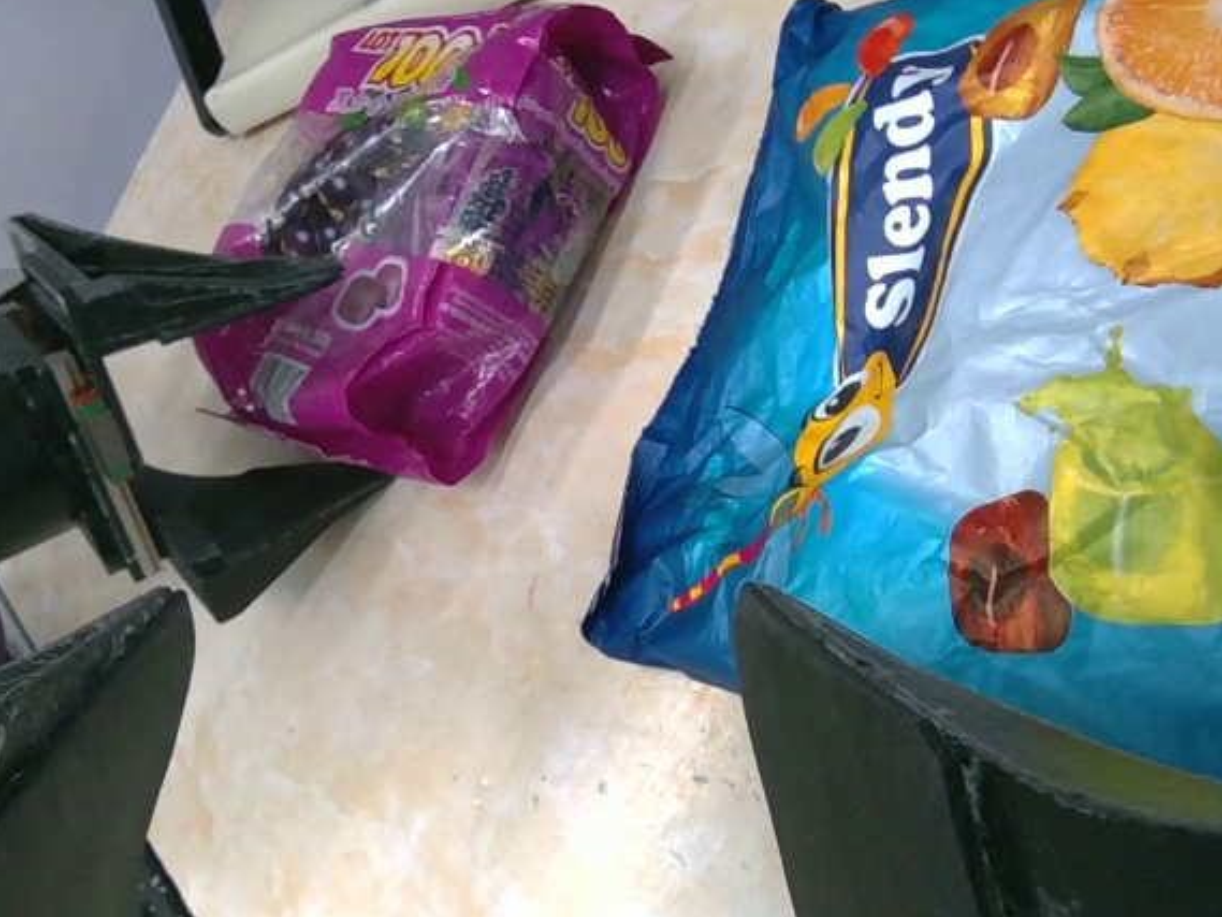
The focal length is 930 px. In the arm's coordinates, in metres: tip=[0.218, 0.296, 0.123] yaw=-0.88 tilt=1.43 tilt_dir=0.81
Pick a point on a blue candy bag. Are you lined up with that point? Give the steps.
Blue candy bag: pixel (1021, 432)
Where the gripper would land if lowered straight down: (761, 740)
Gap right in the picture ≈ 0.078 m
Gap up in the picture ≈ 0.033 m
Picture right, in the arm's axes = (cos(yaw), sin(yaw)) = (cos(-0.88), sin(-0.88)) = (0.637, -0.771)
Picture up, in the arm's axes = (-sin(yaw), cos(yaw)) = (0.771, 0.637)
Move = gap right · picture right + gap up · picture up = 0.078 · (0.637, -0.771) + 0.033 · (0.771, 0.637) = (0.075, -0.039) m
Goal = tip + move = (0.218, 0.296) + (0.075, -0.039) = (0.293, 0.257) m
Distance to move = √(0.075² + (-0.039)²) = 0.085 m
Lined up (within 0.02 m)? 0.085 ≥ 0.02, so no
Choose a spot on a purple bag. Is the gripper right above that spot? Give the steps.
Purple bag: pixel (445, 175)
Where the gripper would land if lowered straight down: (761, 740)
Gap right in the picture ≈ -0.047 m
Gap up in the picture ≈ 0.169 m
Picture right, in the arm's axes = (cos(yaw), sin(yaw)) = (cos(-0.88), sin(-0.88)) = (0.637, -0.771)
Picture up, in the arm's axes = (-sin(yaw), cos(yaw)) = (0.771, 0.637)
Move = gap right · picture right + gap up · picture up = -0.047 · (0.637, -0.771) + 0.169 · (0.771, 0.637) = (0.100, 0.144) m
Goal = tip + move = (0.218, 0.296) + (0.100, 0.144) = (0.318, 0.440) m
Distance to move = √(0.100² + 0.144²) = 0.175 m
Lined up (within 0.02 m)? 0.175 ≥ 0.02, so no
